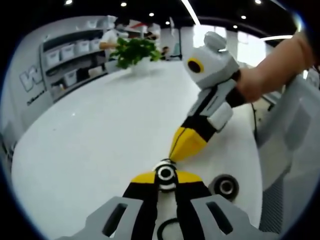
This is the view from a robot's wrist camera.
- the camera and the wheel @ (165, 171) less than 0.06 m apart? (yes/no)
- no
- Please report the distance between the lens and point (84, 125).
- ~0.250 m
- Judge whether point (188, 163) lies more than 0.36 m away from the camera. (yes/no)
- no
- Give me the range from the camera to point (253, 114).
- ~0.243 m
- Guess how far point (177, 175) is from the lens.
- ~0.097 m
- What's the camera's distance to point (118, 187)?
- ~0.122 m
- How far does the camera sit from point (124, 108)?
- ~0.305 m
